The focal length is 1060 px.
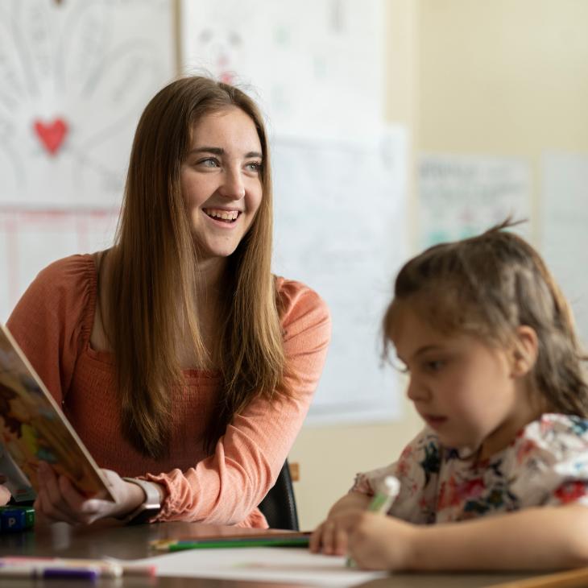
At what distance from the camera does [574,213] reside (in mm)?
4566

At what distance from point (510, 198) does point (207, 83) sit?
270 centimetres

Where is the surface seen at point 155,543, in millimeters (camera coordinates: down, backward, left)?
(284, -1204, 158)

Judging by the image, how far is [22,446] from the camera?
1.39 m

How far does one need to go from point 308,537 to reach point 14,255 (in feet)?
6.01

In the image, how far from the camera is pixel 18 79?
9.29 feet

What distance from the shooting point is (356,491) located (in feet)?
4.32

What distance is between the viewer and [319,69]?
353cm

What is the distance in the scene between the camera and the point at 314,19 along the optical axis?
3.51 m

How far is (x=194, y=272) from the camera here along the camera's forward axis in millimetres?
1842

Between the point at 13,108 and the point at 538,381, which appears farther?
the point at 13,108

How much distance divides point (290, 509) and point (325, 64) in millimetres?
2053

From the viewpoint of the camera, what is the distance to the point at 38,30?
2.87 meters

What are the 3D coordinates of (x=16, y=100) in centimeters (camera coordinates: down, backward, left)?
(-52, -282, 74)

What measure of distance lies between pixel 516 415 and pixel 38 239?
1.96 meters

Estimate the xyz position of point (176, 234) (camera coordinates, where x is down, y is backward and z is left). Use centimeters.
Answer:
(-10, -180, 20)

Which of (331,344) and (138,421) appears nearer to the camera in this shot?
(138,421)

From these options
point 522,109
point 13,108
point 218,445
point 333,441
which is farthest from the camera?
point 522,109

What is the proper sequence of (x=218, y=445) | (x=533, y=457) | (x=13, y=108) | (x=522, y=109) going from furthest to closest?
(x=522, y=109), (x=13, y=108), (x=218, y=445), (x=533, y=457)

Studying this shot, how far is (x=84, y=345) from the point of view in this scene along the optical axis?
1790mm

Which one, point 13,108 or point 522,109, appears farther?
point 522,109

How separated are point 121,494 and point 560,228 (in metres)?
3.49

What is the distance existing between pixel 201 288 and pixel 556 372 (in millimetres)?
847
